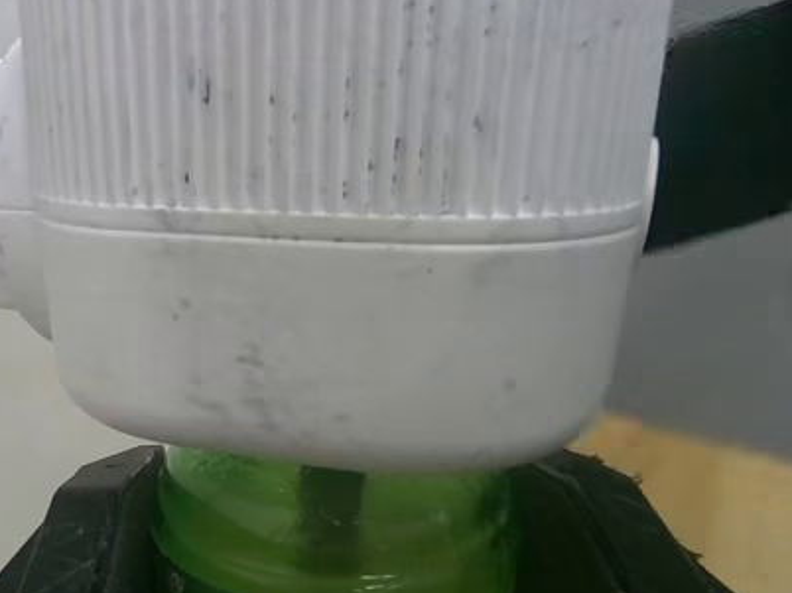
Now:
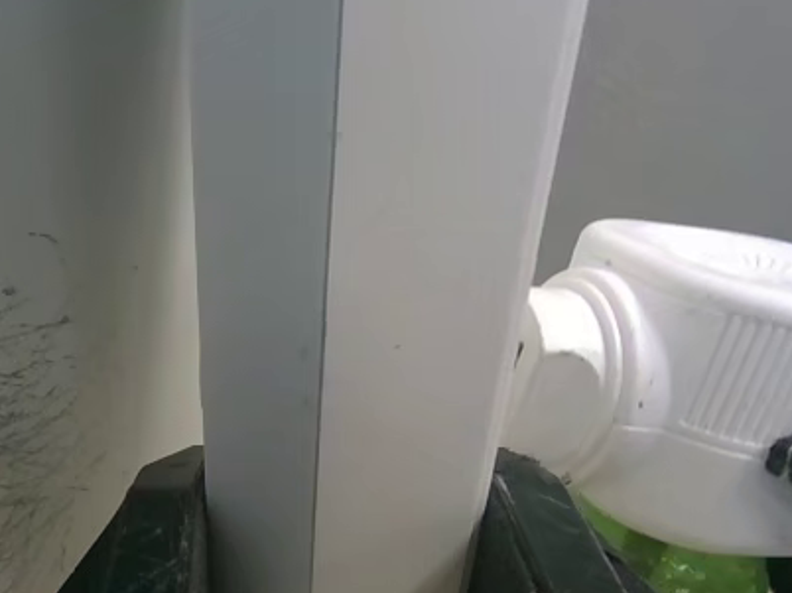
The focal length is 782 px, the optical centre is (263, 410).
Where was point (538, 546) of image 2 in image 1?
on the gripper
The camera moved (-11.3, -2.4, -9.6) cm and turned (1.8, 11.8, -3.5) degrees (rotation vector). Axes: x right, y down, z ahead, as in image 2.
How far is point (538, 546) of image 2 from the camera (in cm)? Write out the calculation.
Match in image 1: it moves with the camera, so can't triangulate
Depth by eye ≈ 7.0 cm
